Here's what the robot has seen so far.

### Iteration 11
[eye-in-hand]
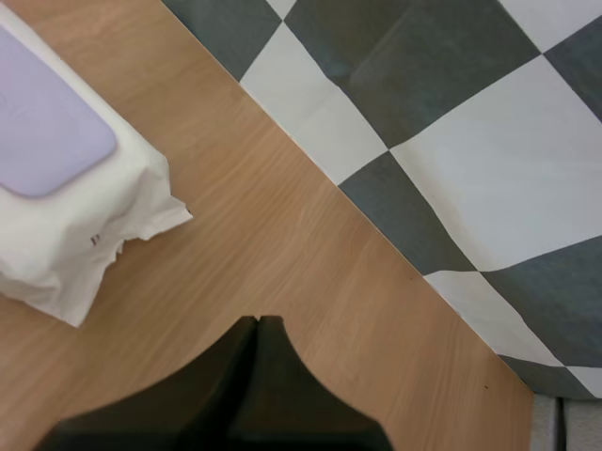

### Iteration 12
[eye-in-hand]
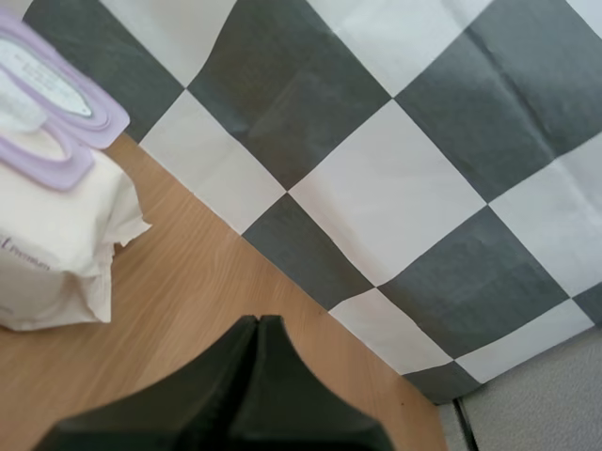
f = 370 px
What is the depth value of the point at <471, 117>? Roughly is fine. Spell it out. thirty-three centimetres
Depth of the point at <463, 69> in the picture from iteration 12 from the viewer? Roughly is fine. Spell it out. thirty-one centimetres
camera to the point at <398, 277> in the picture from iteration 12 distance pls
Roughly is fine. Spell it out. forty-four centimetres
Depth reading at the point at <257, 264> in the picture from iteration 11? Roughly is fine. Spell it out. thirty-three centimetres
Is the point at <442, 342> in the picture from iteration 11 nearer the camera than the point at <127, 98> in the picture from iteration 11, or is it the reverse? the point at <127, 98> in the picture from iteration 11
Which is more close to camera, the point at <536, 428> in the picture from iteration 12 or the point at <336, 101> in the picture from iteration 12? the point at <336, 101> in the picture from iteration 12
